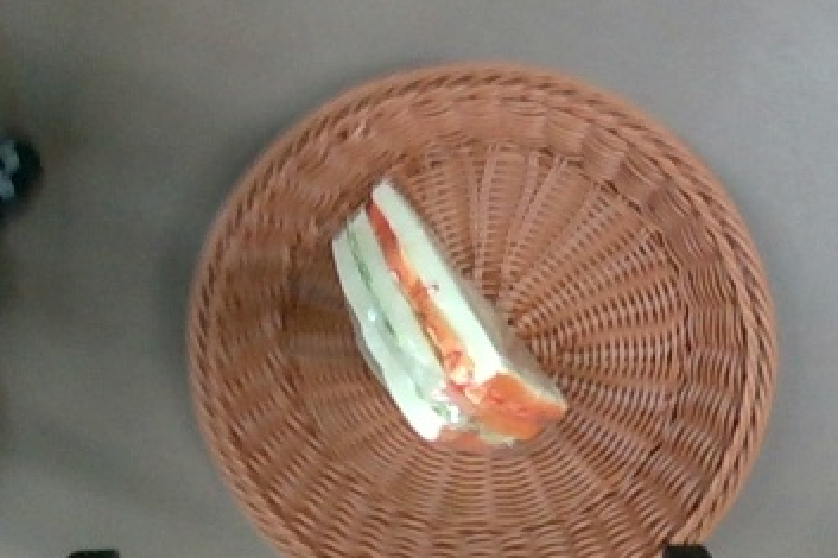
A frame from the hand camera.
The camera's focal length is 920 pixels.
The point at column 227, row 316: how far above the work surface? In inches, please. About 1.7 in
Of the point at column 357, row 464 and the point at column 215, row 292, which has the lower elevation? The point at column 357, row 464
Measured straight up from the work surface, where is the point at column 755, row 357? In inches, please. About 1.9 in
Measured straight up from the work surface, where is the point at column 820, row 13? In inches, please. About 0.0 in
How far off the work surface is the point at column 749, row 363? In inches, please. About 1.9 in
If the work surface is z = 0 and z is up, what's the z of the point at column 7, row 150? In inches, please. About 0.9 in
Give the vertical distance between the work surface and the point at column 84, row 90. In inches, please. About 0.0 in
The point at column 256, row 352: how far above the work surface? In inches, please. About 1.0 in
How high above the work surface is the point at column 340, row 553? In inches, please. About 1.8 in
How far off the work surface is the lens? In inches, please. About 19.7 in
